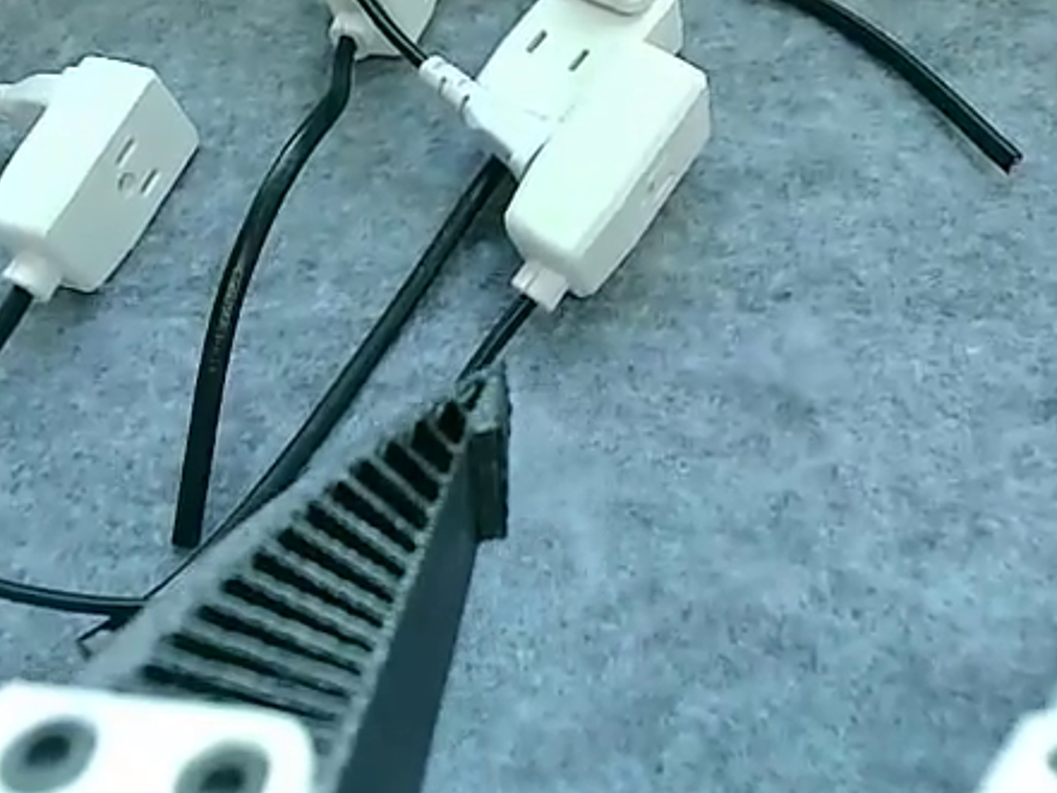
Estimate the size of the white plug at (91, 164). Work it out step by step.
Physical size: about 5.5 cm
Endpoints: (17, 283), (151, 71)
Size in pixels = sqrt((151 - 17)^2 + (283 - 71)^2) = 251 px
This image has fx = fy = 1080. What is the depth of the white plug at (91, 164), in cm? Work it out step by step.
Depth = focal length * physical size / size in pixels = 1080 * 5.5 / 251 = 23.7 cm
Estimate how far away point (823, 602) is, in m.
0.186
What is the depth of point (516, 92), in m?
0.239
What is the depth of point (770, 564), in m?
0.191
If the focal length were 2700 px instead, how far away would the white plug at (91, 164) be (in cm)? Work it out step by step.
Depth = focal length * physical size / size in pixels = 2700 * 5.5 / 251 = 59.2 cm
